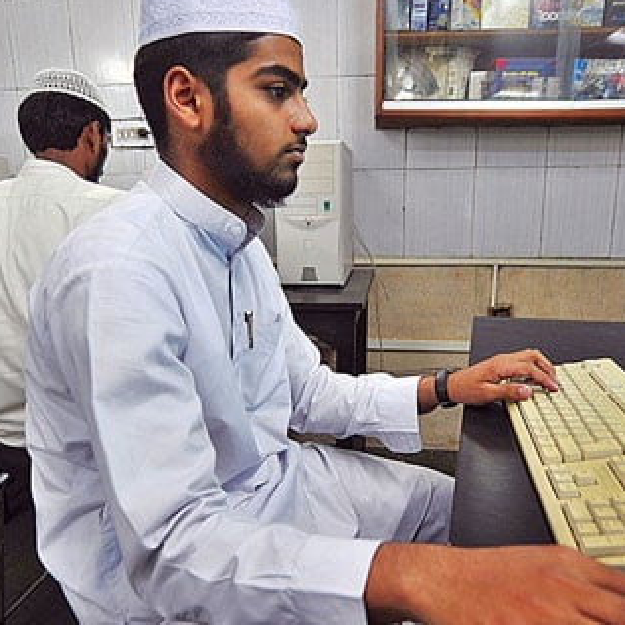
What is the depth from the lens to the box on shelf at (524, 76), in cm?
205.9
